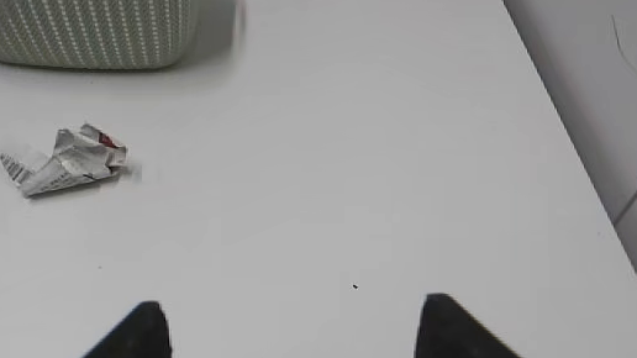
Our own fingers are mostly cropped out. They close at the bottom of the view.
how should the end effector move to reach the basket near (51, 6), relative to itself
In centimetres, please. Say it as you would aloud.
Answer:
left by seventeen centimetres / up by three centimetres / forward by thirty-eight centimetres
